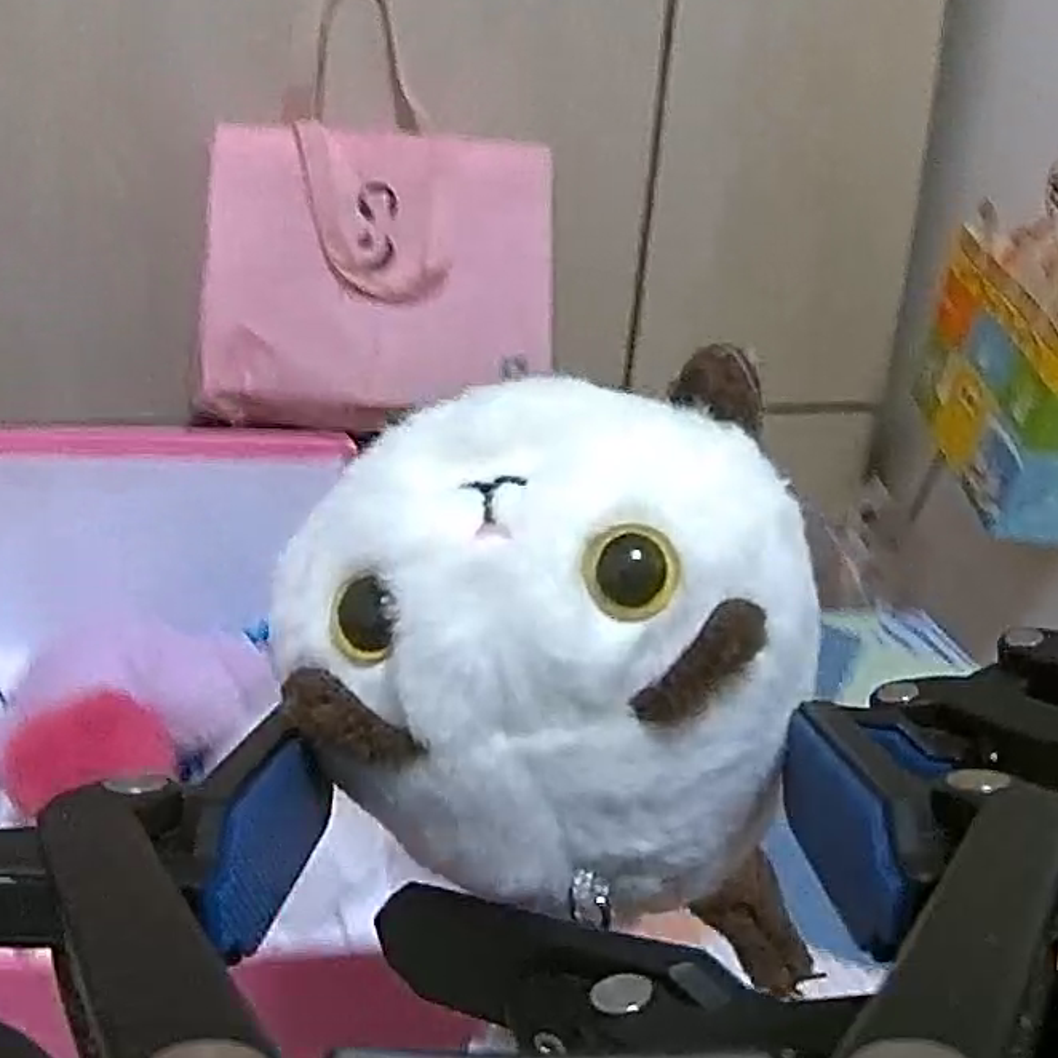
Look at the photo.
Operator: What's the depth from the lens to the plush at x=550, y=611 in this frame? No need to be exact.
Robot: 13 centimetres
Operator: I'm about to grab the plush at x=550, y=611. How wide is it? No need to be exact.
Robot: 7 centimetres
